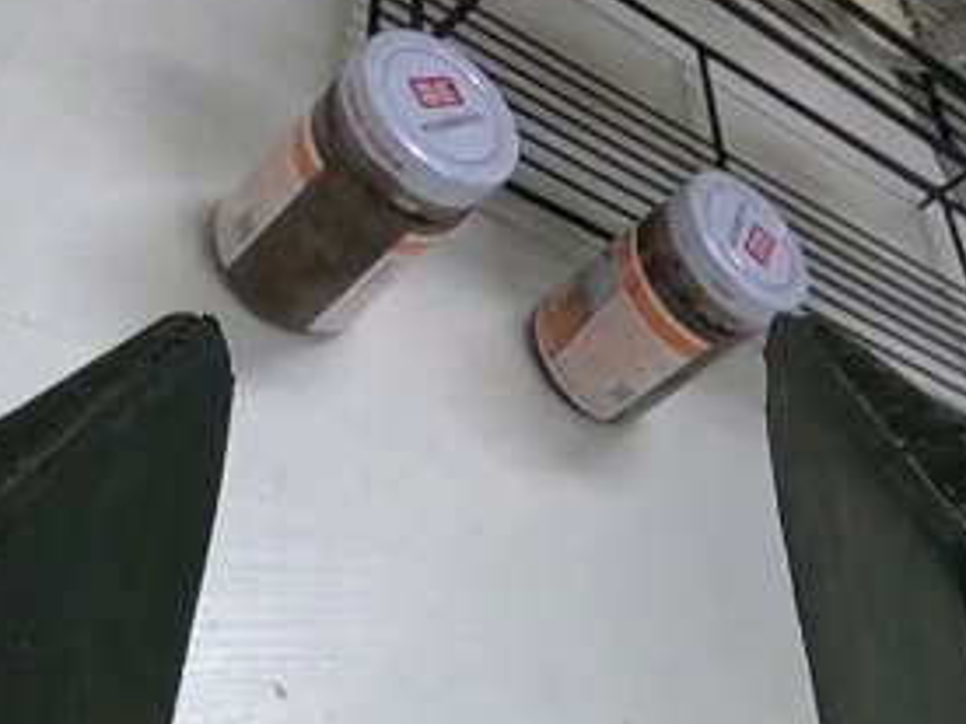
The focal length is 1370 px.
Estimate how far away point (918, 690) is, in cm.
9.4
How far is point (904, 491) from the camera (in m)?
0.097
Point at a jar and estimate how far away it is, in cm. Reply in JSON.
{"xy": [404, 145], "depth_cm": 40.3}
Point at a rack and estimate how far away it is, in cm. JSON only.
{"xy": [946, 190], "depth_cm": 87.3}
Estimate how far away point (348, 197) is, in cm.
41.6
